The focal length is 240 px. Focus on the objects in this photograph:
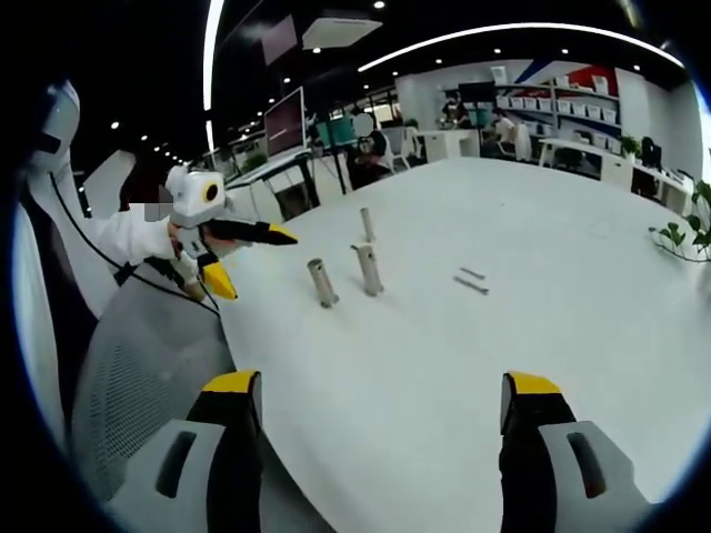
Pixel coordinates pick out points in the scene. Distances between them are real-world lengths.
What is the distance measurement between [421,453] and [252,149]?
5.52 m

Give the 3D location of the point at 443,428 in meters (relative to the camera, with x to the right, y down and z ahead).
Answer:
(0.059, 0.123, 0.151)

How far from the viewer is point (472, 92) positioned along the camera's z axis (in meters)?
2.72

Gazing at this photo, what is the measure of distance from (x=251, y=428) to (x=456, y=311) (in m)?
0.23

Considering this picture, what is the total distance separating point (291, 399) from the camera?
0.653 feet

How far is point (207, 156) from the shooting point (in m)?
3.75

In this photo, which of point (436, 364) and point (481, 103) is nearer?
point (436, 364)

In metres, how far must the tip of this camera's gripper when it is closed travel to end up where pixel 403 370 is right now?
0.09

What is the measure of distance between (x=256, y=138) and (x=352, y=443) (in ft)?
18.30

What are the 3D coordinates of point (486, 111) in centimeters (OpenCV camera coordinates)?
(193.8, -267.7, 290.5)

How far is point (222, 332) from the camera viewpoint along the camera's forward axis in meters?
0.33

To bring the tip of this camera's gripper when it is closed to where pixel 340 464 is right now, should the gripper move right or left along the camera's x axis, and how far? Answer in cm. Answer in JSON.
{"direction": "left", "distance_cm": 2.7}

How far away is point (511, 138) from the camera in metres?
2.93

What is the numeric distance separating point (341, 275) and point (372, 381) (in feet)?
0.62

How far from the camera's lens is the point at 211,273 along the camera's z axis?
7.53 inches

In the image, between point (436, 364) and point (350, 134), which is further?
point (350, 134)

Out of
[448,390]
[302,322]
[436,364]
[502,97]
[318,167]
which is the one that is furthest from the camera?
[502,97]

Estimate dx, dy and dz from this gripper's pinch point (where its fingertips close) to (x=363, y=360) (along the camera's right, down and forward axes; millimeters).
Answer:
(-10, 27, 101)

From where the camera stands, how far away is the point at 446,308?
26.0 centimetres

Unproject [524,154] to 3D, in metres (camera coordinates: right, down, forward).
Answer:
(2.563, -1.939, 2.923)

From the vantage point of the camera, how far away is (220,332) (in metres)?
0.32

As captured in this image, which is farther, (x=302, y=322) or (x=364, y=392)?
(x=302, y=322)

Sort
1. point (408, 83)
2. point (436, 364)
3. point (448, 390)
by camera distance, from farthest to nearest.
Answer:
point (408, 83) > point (436, 364) > point (448, 390)

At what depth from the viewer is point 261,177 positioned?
625 mm

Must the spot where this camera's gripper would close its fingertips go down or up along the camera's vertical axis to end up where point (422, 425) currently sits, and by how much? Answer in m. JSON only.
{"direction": "down", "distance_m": 0.061}

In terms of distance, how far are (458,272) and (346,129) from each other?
184.1cm
